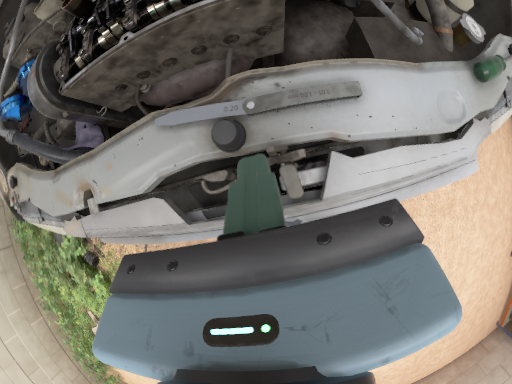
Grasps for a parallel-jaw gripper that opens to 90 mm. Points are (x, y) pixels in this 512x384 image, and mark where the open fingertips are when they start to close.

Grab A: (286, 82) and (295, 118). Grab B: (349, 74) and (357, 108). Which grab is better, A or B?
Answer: A

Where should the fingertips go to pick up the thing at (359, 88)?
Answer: [[251, 88], [258, 127]]

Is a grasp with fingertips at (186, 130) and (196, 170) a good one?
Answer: No

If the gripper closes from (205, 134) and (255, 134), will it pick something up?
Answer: Yes

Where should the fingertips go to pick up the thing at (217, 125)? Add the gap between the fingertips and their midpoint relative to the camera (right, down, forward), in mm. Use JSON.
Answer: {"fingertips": [[215, 158], [245, 113]], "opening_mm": 46, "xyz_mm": [-22, -47, 171]}

